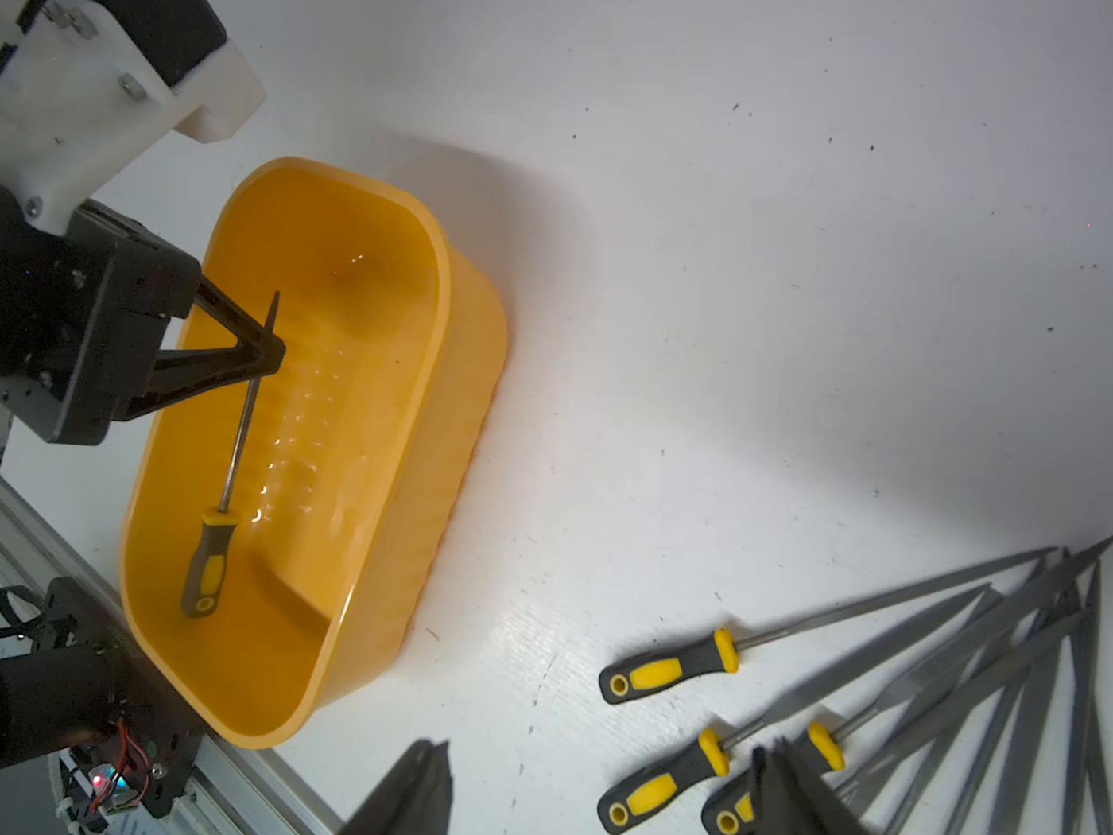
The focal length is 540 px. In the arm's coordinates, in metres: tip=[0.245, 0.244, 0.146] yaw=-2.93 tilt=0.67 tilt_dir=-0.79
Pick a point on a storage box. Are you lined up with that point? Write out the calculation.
Storage box: pixel (475, 347)
Going straight down, the gripper lands at: (720, 628)
Gap right in the picture ≈ -0.105 m
Gap up in the picture ≈ 0.114 m
Picture right, in the arm's axes = (cos(yaw), sin(yaw)) = (cos(-2.93), sin(-2.93)) = (-0.978, -0.210)
Picture up, in the arm's axes = (-sin(yaw), cos(yaw)) = (0.210, -0.978)
Move = gap right * picture right + gap up * picture up = -0.105 * (-0.978, -0.210) + 0.114 * (0.210, -0.978) = (0.127, -0.089) m
New position = tip + move = (0.245, 0.244) + (0.127, -0.089) = (0.372, 0.155) m
Distance to move = sqrt(0.127^2 + (-0.089)^2) = 0.155 m
Lined up (within 0.02 m)? 0.155 >= 0.02, so no
